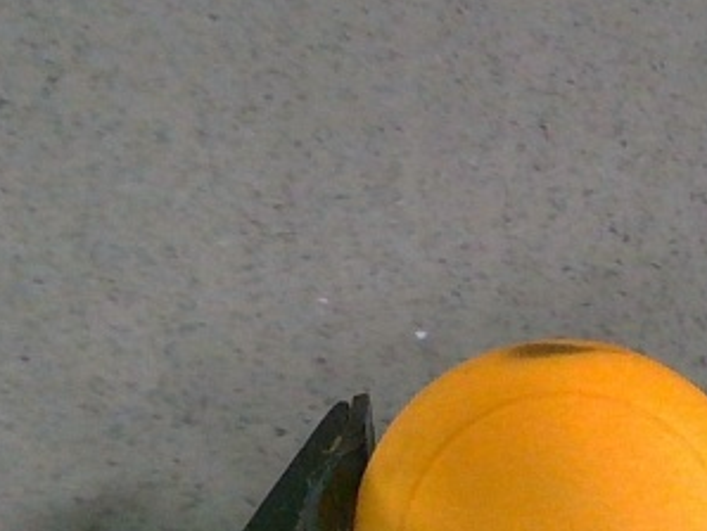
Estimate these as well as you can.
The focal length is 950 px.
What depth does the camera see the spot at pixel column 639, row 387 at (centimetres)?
8 cm
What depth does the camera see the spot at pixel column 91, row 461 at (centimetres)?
28 cm
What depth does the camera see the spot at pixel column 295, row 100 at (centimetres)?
34 cm
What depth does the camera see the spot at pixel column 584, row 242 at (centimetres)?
31 cm
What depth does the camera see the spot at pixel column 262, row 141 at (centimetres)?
33 cm
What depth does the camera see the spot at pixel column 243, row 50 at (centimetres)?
35 cm
